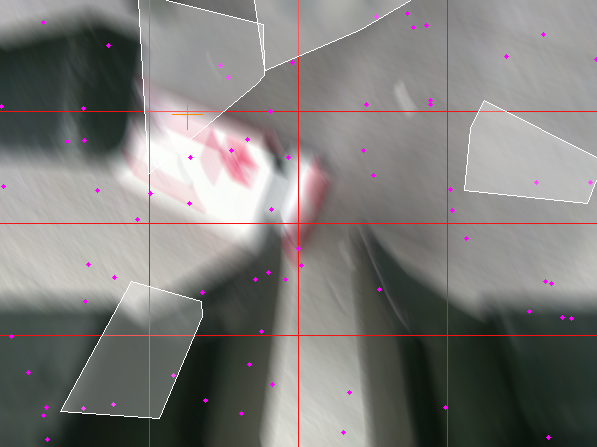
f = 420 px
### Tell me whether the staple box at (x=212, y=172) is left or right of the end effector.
My answer: left.

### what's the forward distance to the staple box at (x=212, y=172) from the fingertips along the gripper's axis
Looks like 2.8cm.

